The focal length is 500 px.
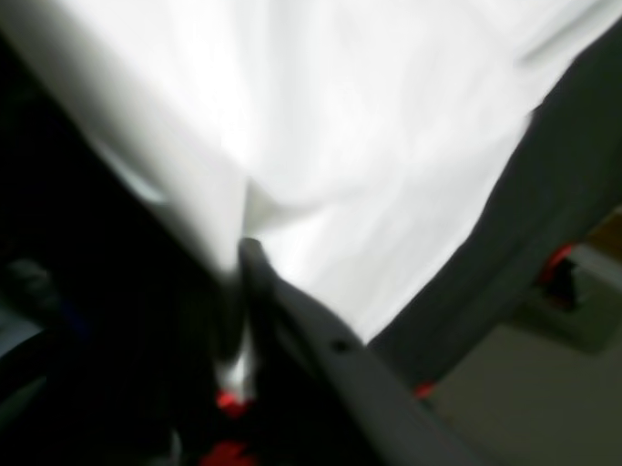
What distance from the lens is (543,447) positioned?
1.55 meters

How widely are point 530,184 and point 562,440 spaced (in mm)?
1461

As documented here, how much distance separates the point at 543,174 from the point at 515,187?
3.8 cm

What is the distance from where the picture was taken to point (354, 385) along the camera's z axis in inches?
2.72

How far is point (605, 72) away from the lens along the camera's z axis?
34.5 cm

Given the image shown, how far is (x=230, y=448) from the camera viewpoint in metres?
0.20

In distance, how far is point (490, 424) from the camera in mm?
1622

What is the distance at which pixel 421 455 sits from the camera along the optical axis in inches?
2.32

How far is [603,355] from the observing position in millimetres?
1709

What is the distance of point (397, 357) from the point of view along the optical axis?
373mm

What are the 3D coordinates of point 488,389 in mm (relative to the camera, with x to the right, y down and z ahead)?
(562, 511, 1706)

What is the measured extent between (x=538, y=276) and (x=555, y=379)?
4.238 feet

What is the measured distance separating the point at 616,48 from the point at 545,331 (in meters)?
1.64

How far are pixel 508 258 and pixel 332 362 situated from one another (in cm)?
39.6

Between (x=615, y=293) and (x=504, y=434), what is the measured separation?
0.51 metres

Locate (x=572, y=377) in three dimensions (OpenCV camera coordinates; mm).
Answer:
(793, 453, 1675)

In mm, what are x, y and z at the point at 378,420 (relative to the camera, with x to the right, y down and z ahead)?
(8, 24, 63)

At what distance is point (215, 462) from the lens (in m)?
0.19
